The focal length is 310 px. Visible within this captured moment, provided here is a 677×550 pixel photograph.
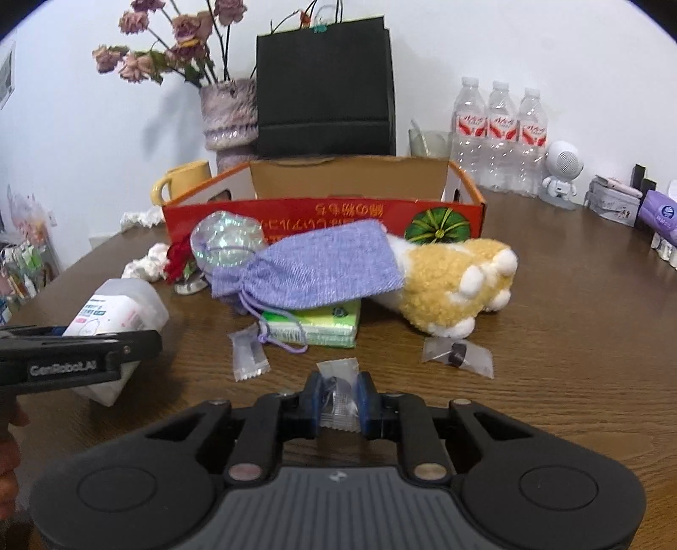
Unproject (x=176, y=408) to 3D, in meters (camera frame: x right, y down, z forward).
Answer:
(-0.104, 0.067, 0.174)

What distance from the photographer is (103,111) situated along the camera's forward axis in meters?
0.68

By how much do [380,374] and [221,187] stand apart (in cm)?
36.2

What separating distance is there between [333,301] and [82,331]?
0.17 m

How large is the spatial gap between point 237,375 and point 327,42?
0.56m

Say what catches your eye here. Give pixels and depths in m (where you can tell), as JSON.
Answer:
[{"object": "small clear packet", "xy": [339, 394]}, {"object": "red box", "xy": [324, 216], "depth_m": 0.274}]

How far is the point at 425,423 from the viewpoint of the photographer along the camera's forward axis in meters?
0.08

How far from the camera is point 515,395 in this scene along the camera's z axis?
0.17 m

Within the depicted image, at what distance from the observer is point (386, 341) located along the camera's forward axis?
21.7 centimetres

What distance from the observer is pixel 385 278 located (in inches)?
7.49

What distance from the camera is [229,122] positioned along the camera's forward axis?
1.732 feet

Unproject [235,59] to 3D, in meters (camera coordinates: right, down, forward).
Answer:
(-0.243, -0.575, 0.543)

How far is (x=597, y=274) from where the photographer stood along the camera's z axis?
0.912 feet

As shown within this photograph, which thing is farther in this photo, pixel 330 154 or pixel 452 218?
pixel 330 154

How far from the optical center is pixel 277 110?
0.51m

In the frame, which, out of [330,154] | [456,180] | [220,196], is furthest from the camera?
[330,154]

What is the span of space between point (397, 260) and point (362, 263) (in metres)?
0.02

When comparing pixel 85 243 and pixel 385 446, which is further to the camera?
pixel 85 243
